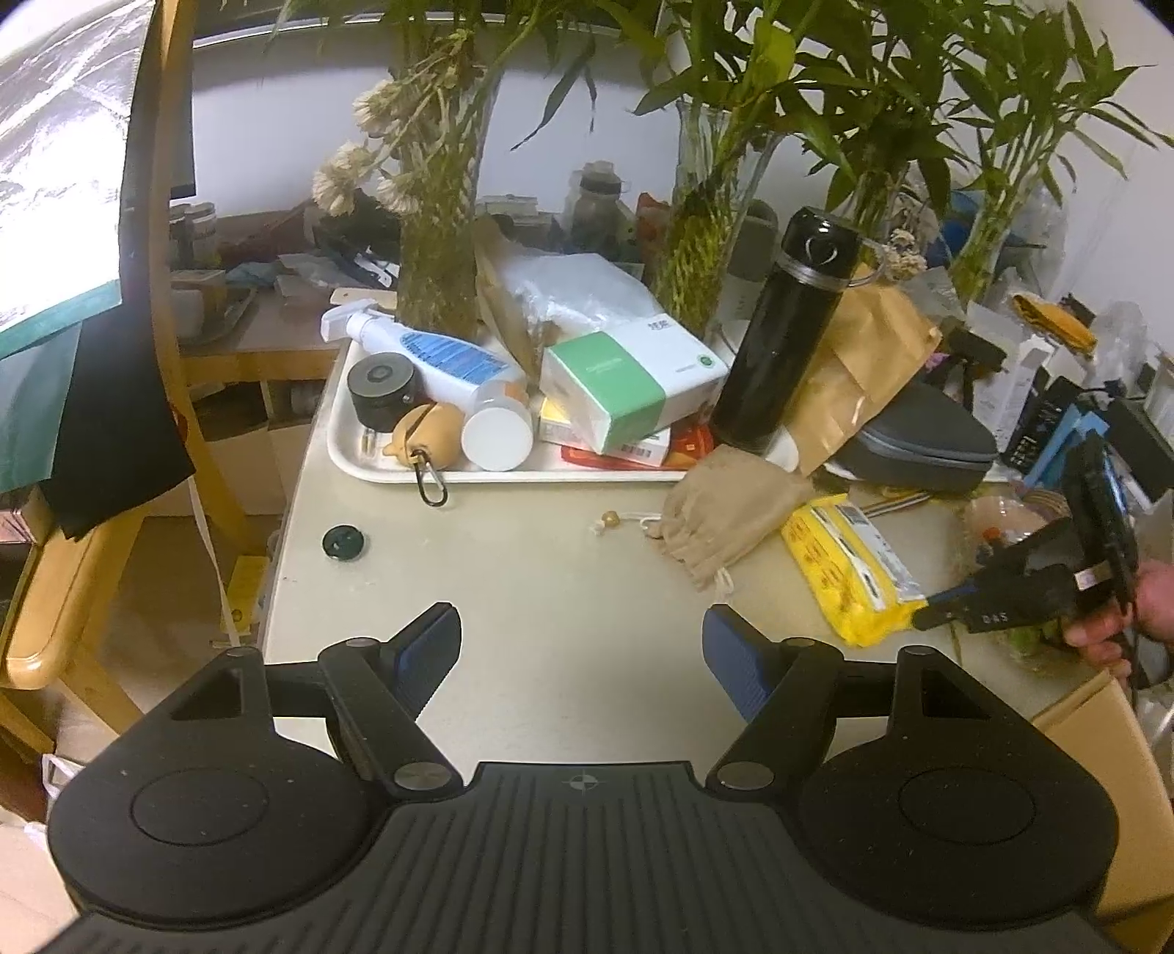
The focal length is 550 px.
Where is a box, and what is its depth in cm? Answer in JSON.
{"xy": [621, 382], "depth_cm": 40.6}
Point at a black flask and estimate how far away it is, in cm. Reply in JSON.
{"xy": [813, 269], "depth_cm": 36.2}
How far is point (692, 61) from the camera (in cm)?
38.2
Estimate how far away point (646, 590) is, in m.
0.377
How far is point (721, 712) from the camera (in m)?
0.319
